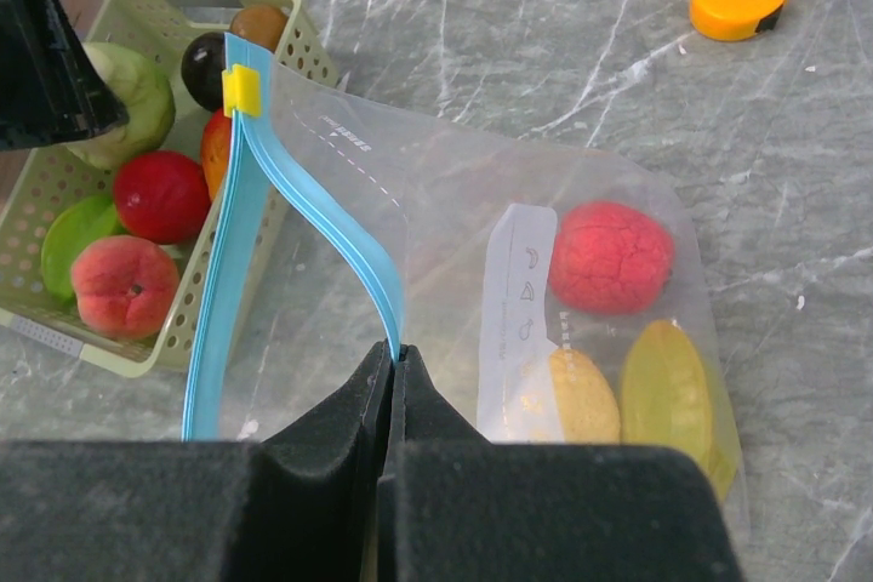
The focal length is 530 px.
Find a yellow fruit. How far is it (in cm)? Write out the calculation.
Position in the image: (675, 406)
Edges: (623, 368), (736, 435)
Apparent size = sqrt((736 - 623)**2 + (435 - 368)**2) = 131 px
Real size ~ 6.9 cm
Depth = focal length * real size / apparent size = 530 * 6.9 / 131 = 27.9 cm
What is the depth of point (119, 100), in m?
0.379
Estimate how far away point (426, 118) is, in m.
0.412
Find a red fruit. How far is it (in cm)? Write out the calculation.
Position in the image: (611, 261)
Edges: (554, 245), (668, 273)
Apparent size = sqrt((668 - 554)**2 + (273 - 245)**2) = 117 px
Real size ~ 6.4 cm
Depth = focal length * real size / apparent size = 530 * 6.4 / 117 = 29.0 cm
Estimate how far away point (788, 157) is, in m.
0.319
